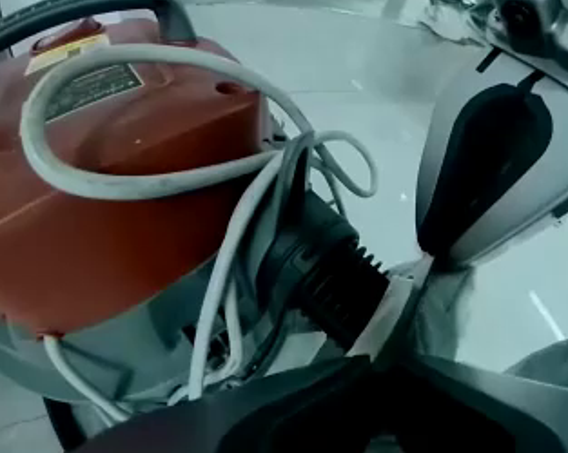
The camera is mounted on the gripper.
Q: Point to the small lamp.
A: There isn't a small lamp in this view.
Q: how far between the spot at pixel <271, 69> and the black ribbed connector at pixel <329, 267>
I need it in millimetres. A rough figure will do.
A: I get 877 mm.
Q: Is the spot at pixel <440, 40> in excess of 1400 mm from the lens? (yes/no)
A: No.
